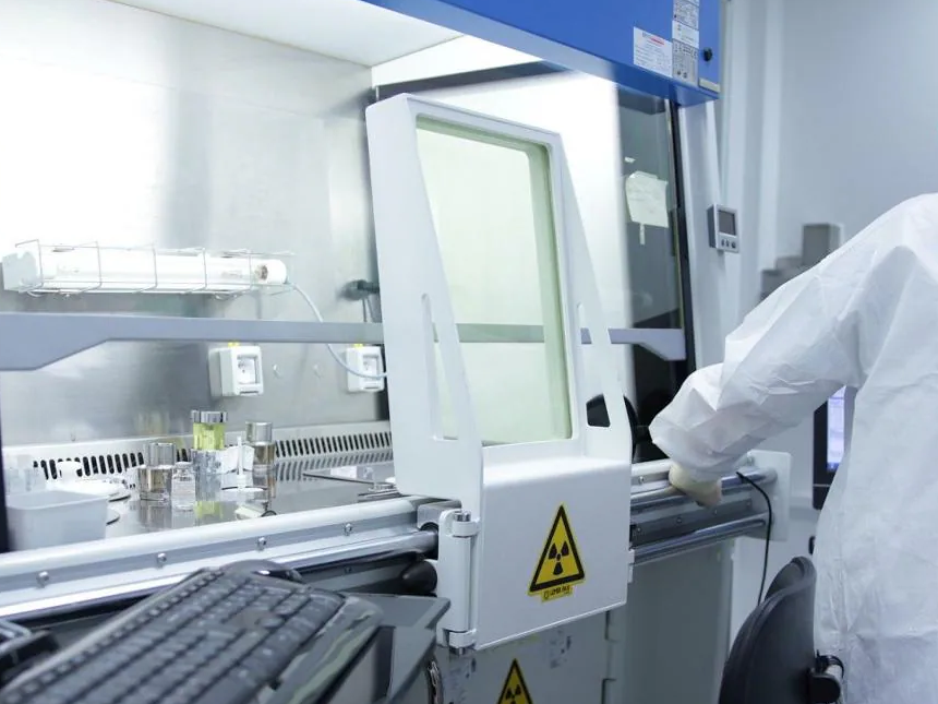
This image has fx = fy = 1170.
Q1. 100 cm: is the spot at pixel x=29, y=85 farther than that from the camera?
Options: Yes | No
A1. Yes

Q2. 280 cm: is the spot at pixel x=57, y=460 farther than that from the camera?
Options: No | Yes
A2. No

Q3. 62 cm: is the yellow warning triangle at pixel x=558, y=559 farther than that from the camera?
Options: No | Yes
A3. Yes

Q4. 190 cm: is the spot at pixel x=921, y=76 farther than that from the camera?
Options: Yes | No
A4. Yes

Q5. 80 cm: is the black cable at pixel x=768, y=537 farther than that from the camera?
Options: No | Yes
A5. Yes

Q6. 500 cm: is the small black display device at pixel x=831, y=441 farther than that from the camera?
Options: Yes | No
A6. No

